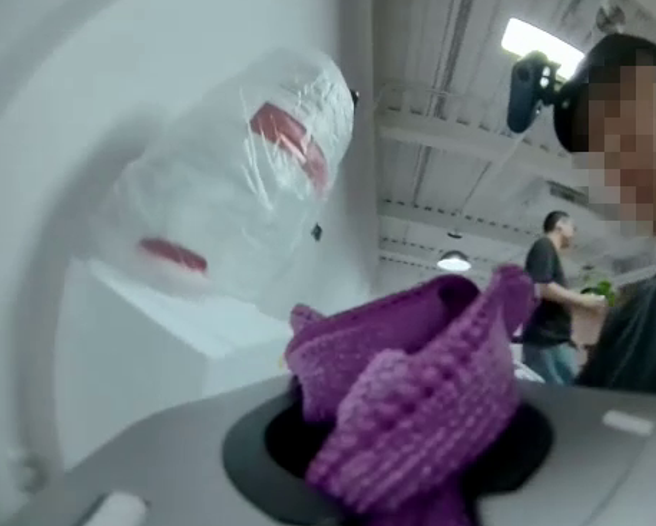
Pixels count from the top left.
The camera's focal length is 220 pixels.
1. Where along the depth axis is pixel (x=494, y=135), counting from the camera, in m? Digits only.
1.536
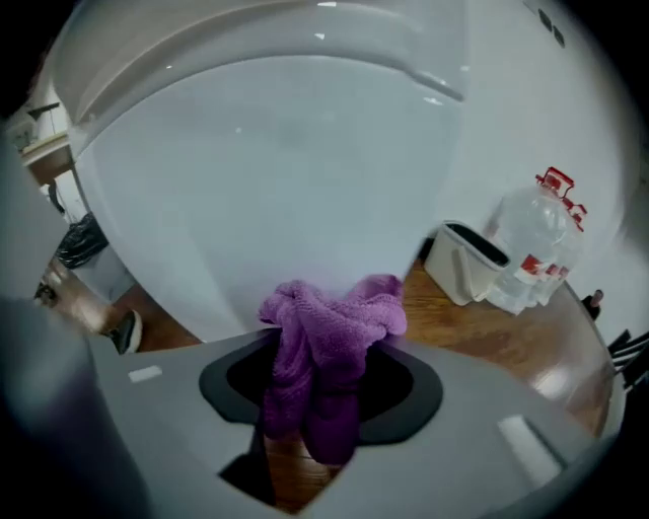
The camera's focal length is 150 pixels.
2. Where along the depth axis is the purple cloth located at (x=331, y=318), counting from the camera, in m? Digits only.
0.081
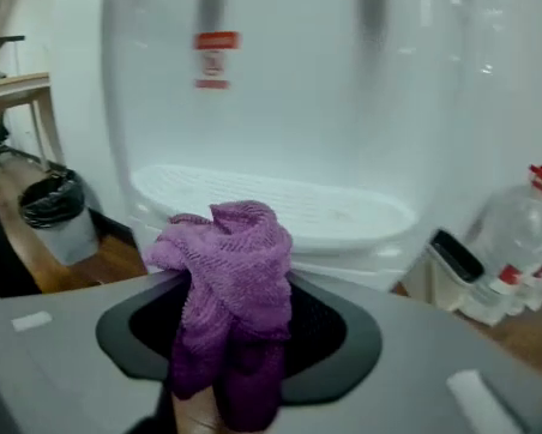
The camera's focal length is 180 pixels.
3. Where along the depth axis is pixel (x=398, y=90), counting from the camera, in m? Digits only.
0.085
